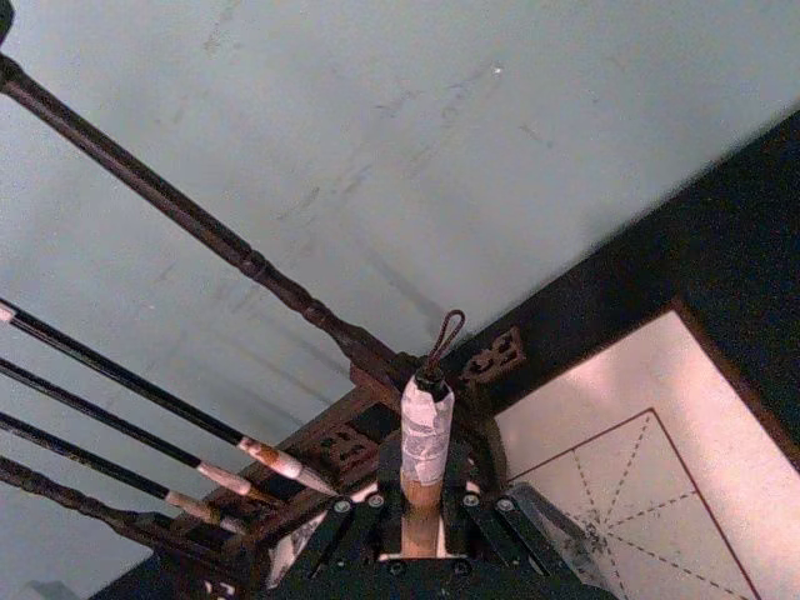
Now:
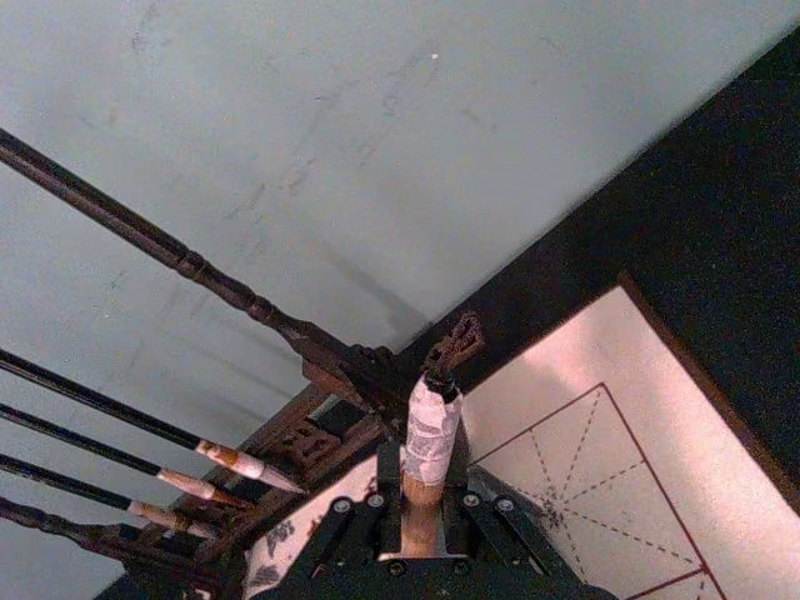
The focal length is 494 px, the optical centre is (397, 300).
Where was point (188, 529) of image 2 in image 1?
[220, 523]
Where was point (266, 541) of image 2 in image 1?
[291, 540]
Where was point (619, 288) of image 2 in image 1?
[671, 312]
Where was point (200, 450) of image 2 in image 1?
[242, 446]
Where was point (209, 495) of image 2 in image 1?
[245, 491]
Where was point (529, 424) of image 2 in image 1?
[572, 444]
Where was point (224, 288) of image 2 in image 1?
[282, 288]
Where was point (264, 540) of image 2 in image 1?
[289, 539]
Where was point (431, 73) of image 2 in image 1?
[493, 87]
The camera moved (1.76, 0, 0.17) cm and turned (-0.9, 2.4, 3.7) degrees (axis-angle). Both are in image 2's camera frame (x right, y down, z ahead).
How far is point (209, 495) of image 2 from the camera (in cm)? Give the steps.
Same point in image 1: (245, 491)
Lens distortion: small
Without the rotation = (245, 491) rotated by (0.9, -2.4, -3.7) degrees = (236, 495)
Shift in x = 236 - 209 = 27 px
Pixels from centre = 236 - 397 = -161 px
Depth = (focal length * move right - pixels from centre * move ahead) / shift = (494 * 1.76 - (-161) * 0.17) / 27 = (869.44 - (-27.37)) / 27 = 896.81 / 27 = 33.2 cm
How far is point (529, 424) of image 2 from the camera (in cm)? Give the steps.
Same point in image 1: (572, 444)
Lens distortion: small
Without the rotation = (572, 444) rotated by (0.9, -2.4, -3.7) degrees = (557, 423)
Shift in x = 557 - 529 = 28 px
Pixels from centre = 557 - 397 = 160 px
Depth = (focal length * move right - pixels from centre * move ahead) / shift = (494 * 1.76 - 160 * 0.17) / 28 = (869.44 - 27.2) / 28 = 842.24 / 28 = 30.1 cm
